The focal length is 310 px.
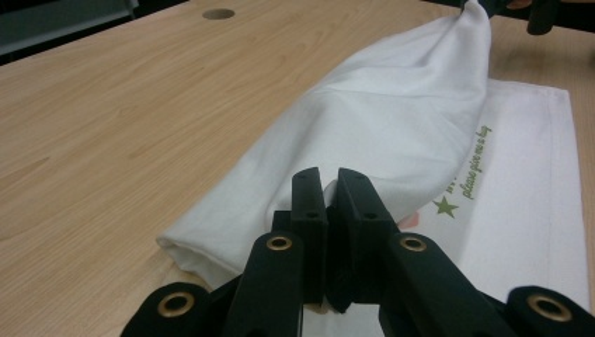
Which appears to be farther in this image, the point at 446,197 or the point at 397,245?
the point at 446,197

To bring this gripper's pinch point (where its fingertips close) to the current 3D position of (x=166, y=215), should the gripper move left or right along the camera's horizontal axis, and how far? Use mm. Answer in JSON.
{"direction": "left", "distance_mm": 96}

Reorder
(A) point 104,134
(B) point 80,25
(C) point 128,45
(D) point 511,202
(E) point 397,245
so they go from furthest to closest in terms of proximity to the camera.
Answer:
(B) point 80,25
(C) point 128,45
(A) point 104,134
(D) point 511,202
(E) point 397,245

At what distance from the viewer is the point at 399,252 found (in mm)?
67

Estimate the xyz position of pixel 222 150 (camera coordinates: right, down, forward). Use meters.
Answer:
(-0.061, -0.015, 0.246)

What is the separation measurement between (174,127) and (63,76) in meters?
0.170

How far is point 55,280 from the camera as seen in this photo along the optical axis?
169mm

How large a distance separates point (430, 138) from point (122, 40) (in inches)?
16.01

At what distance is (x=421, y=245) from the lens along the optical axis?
0.231 ft

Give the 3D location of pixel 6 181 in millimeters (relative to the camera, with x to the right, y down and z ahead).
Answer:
(-211, 9, 219)

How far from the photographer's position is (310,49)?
1.251ft

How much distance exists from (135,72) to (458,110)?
32.5 cm

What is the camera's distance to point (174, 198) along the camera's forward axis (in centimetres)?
21.1

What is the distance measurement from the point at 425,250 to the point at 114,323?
0.160 m

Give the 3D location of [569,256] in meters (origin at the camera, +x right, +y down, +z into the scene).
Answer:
(0.164, 0.053, 0.183)

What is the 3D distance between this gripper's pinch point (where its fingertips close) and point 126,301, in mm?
128

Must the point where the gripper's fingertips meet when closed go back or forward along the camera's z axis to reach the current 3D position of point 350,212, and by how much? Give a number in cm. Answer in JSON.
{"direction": "back", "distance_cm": 3.1}

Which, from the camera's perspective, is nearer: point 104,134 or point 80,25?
point 104,134

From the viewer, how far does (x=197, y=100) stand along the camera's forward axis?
298mm

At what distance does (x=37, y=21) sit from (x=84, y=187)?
1736 millimetres

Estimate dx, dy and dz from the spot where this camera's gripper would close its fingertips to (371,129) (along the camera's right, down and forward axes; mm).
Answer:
(31, -29, 54)

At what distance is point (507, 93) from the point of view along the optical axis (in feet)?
1.029

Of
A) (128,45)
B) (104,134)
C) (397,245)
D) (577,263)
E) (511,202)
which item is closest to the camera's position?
(397,245)

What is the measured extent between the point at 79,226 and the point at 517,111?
1.233 feet

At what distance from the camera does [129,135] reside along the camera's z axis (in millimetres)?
259

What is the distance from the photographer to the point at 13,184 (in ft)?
0.715

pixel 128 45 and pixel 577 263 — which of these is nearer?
pixel 577 263
